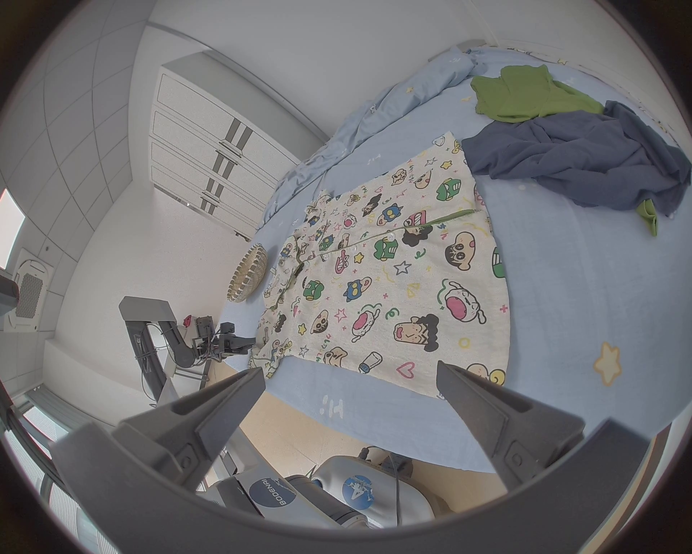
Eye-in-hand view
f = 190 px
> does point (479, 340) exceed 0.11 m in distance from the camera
Yes
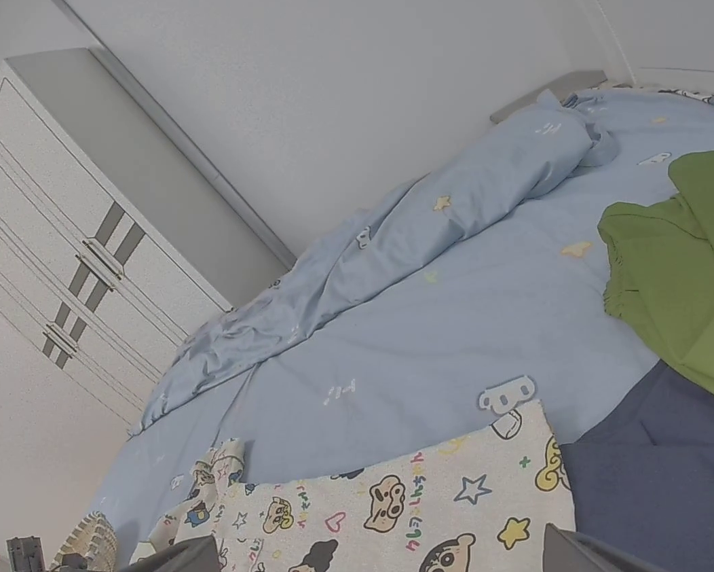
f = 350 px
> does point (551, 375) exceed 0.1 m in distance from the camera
Yes
